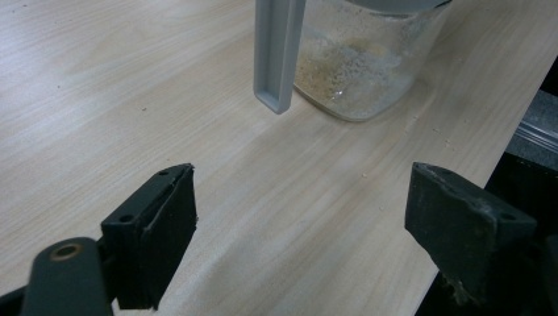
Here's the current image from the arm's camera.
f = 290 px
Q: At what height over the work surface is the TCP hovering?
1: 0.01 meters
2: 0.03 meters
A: 2
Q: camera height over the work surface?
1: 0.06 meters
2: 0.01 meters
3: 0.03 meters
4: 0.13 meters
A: 4
